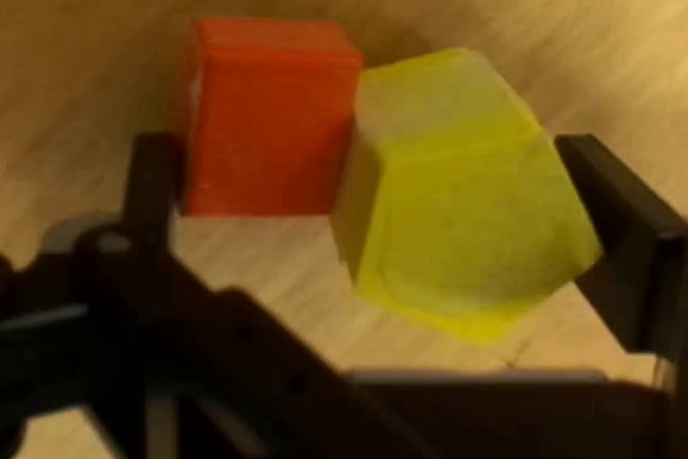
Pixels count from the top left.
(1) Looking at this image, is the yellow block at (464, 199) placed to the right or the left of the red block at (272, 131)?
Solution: right
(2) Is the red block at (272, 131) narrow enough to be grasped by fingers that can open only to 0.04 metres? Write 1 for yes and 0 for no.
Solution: 1
